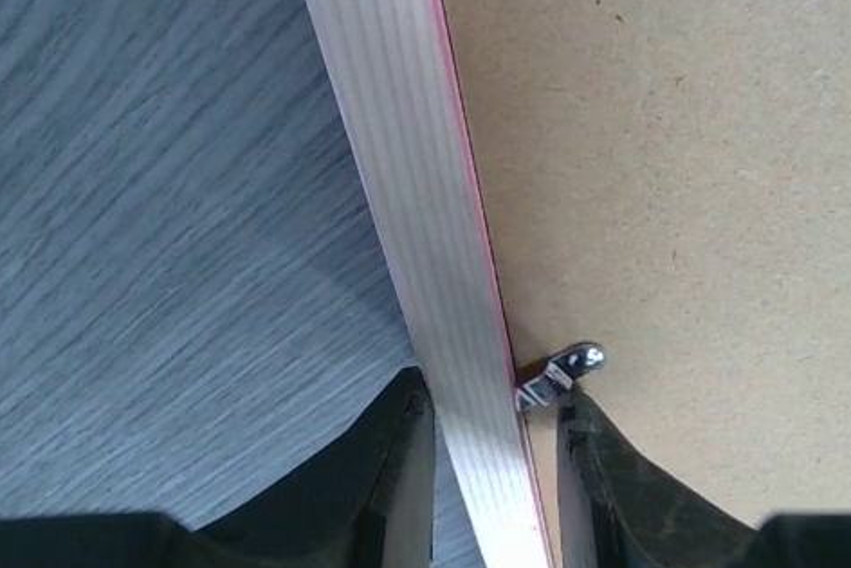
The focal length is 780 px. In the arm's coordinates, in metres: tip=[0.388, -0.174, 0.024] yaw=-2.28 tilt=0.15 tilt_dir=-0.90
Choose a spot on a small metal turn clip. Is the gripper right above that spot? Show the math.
Small metal turn clip: at (583, 357)
Spot straight below the gripper: (500, 396)
Error right in the image ≈ 0.016 m
Error up in the image ≈ 0.008 m
Image right, in the arm's axes = (cos(yaw), sin(yaw)) = (cos(-2.28), sin(-2.28)) = (-0.651, -0.759)
Image up, in the arm's axes = (-sin(yaw), cos(yaw)) = (0.759, -0.651)
Move = error right × image right + error up × image up = 0.016 × (-0.651, -0.759) + 0.008 × (0.759, -0.651) = (-0.004, -0.017) m
Target = tip + move = (0.388, -0.174) + (-0.004, -0.017) = (0.384, -0.191) m
Distance to move = √((-0.004)² + (-0.017)²) = 0.017 m
Lined up (within 0.02 m)? 0.017 < 0.02, so yes
